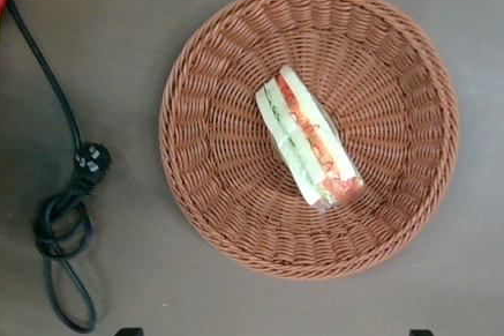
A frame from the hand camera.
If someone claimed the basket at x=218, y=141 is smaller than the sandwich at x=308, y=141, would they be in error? yes
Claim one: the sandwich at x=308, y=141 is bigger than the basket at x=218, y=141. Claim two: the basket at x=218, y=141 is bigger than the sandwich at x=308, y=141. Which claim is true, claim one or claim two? claim two
